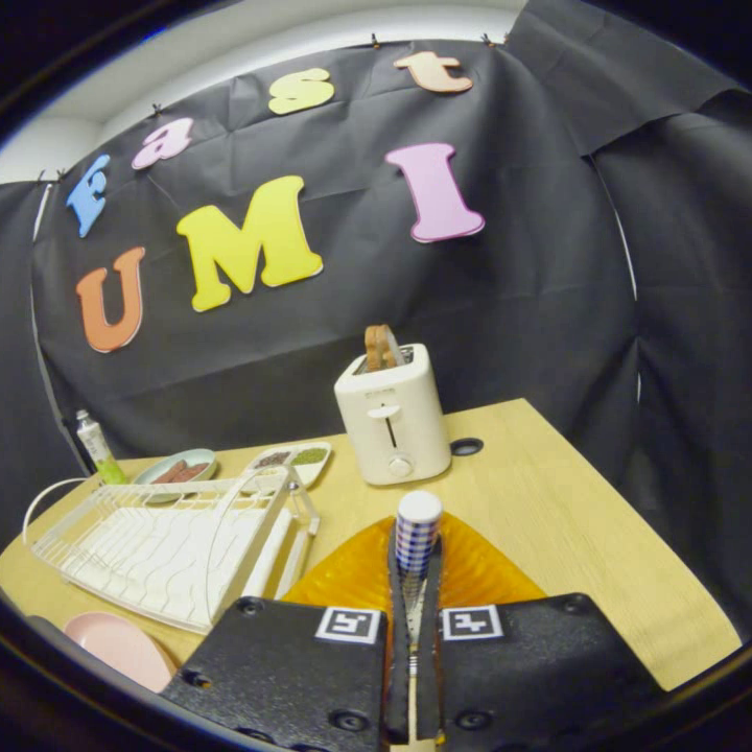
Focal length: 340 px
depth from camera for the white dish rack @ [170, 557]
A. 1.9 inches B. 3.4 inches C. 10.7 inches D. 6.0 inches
C

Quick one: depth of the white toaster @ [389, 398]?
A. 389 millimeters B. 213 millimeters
A

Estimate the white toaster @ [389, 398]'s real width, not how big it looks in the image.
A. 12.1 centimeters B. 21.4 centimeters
A

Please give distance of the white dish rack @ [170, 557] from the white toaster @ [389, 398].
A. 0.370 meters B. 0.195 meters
A

